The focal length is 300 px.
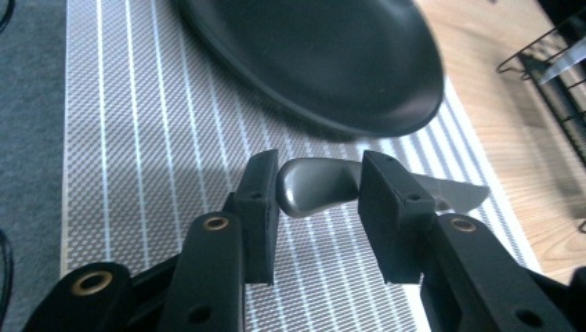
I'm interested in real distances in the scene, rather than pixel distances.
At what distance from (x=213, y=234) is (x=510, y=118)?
0.374 meters

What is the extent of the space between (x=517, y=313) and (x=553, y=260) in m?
0.280

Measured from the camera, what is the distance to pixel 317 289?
0.143 m

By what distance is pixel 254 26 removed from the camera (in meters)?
0.184

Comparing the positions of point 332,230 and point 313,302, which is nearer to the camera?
point 313,302

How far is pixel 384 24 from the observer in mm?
254

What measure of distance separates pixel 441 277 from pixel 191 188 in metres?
0.106

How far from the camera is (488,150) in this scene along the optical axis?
10.92 inches

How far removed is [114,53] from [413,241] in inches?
6.08

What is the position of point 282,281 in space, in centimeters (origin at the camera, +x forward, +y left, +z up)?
(13.7, 0.5, -5.3)

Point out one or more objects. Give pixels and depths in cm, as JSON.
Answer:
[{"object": "striped placemat", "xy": [138, 139], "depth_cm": 13.3}, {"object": "black plate", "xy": [311, 62], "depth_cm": 19.6}]

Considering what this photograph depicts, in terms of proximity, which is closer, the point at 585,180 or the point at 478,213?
the point at 478,213

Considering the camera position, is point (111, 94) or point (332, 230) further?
point (332, 230)

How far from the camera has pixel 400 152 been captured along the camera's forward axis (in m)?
0.214

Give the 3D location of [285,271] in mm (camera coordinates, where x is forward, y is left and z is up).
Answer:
(139, 4, -49)

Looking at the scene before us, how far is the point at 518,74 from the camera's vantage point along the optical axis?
39.8 cm

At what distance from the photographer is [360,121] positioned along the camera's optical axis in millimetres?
171

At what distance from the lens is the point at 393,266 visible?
0.266 ft
